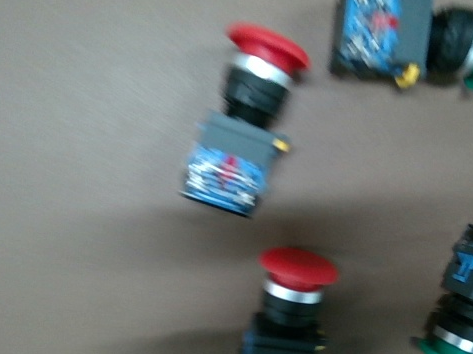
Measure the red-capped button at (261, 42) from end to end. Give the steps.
Physical size ≈ 3.7 cm
Edges: (229, 27), (308, 66)
Size in pixels = √((308 − 229)² + (66 − 27)²) = 88 px
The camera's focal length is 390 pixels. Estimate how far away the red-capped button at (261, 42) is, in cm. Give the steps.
Depth = focal length × physical size ÷ size in pixels = 390 × 3.7 ÷ 88 = 16.4 cm
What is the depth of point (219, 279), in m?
0.209
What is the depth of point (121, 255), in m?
0.199
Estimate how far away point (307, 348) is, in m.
0.195
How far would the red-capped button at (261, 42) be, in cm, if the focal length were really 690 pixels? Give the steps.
Depth = focal length × physical size ÷ size in pixels = 690 × 3.7 ÷ 88 = 29.0 cm
